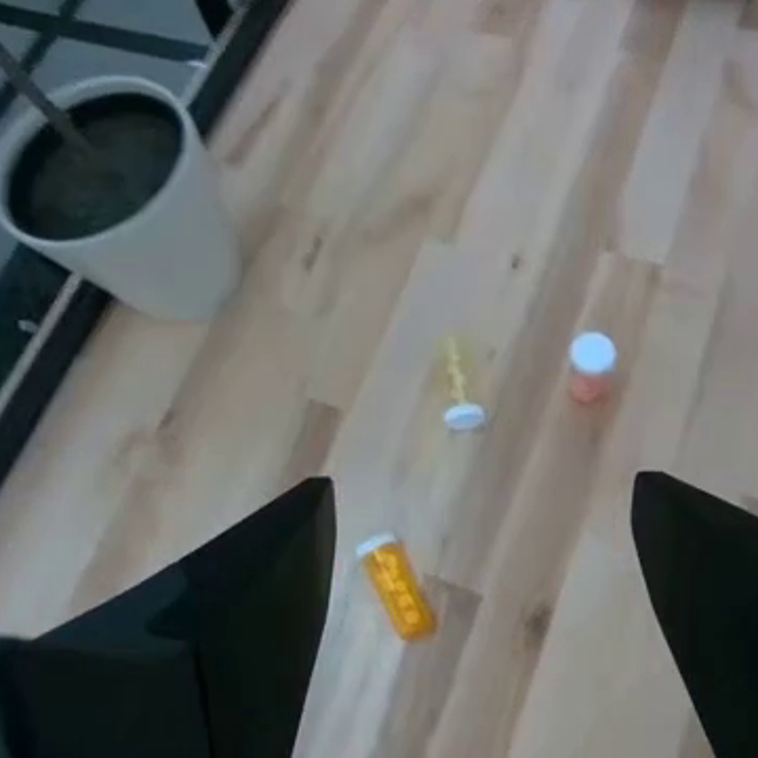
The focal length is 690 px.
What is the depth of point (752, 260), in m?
0.486
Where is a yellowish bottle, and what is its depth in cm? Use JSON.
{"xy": [380, 554], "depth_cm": 43.2}
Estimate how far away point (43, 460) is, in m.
0.508
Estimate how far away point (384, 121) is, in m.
0.584
